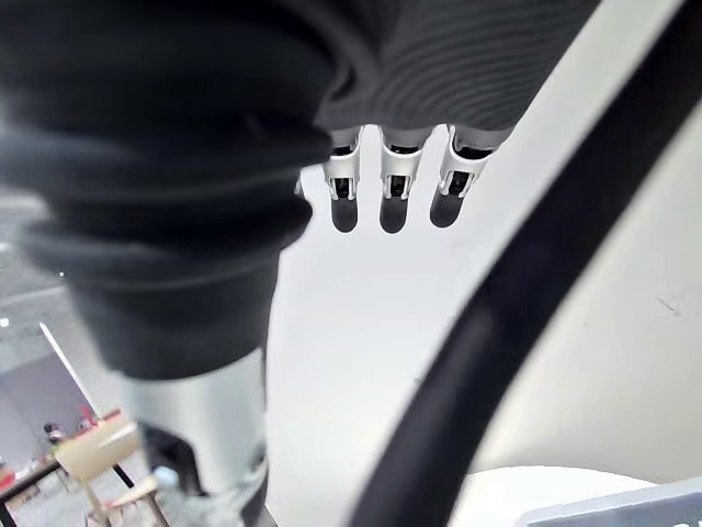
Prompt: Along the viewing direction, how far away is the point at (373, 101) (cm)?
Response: 7.0 cm

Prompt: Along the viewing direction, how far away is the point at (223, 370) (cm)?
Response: 6.8 cm

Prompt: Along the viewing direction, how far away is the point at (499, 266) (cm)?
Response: 6.7 cm

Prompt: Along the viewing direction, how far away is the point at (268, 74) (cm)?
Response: 4.8 cm

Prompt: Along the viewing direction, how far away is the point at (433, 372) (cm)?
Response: 6.5 cm

